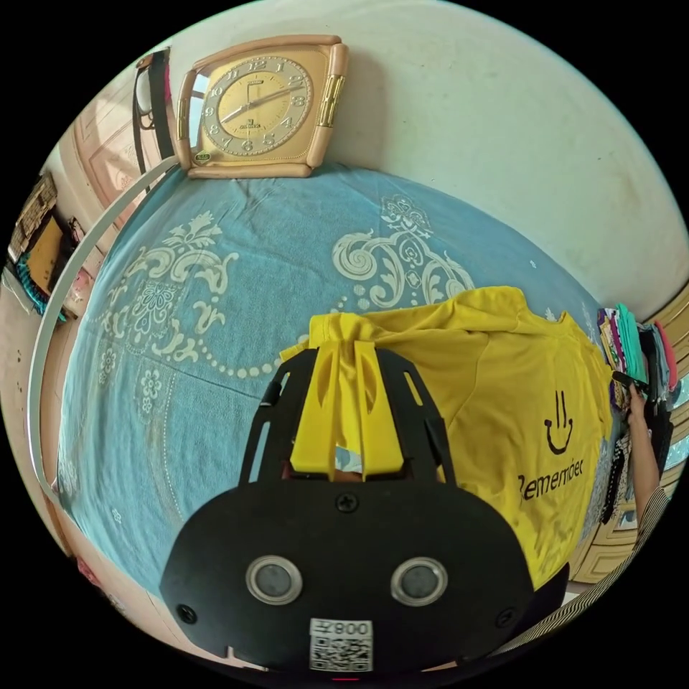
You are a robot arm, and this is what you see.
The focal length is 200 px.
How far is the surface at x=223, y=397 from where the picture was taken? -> That's 20.3 centimetres.
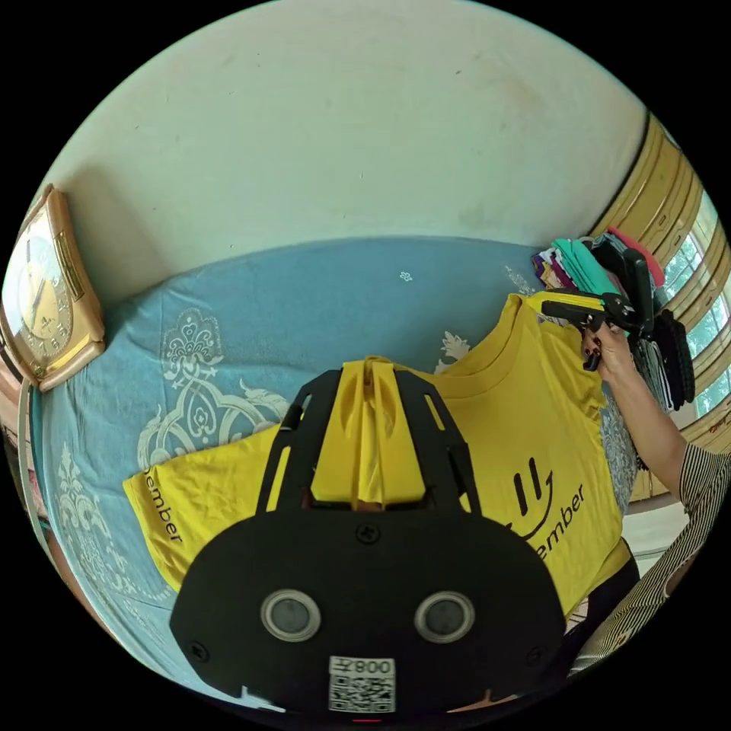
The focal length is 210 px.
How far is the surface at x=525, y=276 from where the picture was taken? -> That's 50.8 centimetres.
